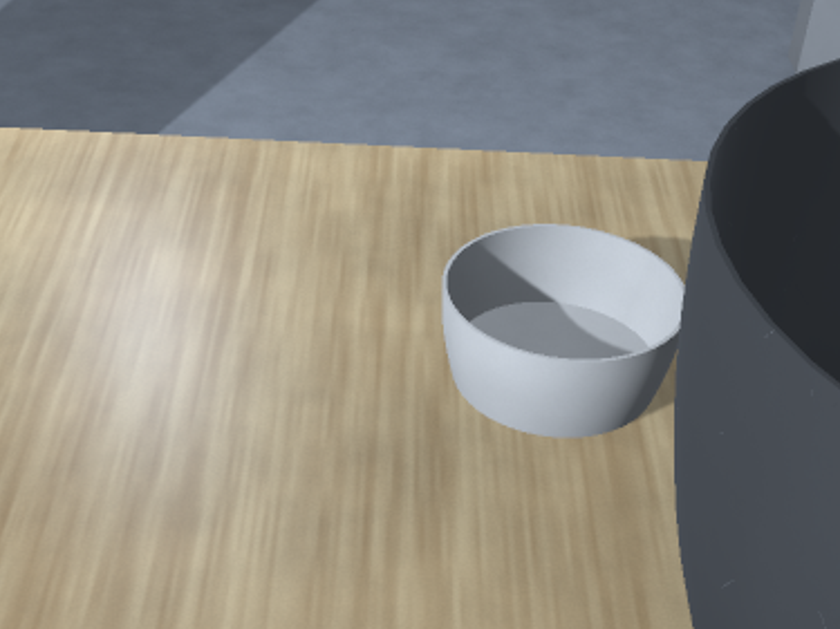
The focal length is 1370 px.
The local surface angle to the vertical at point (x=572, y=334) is 90°.
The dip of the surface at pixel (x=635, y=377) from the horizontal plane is 84°.
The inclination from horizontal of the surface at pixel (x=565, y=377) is 86°.
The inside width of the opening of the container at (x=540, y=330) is 74 mm.
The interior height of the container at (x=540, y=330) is 28 mm.
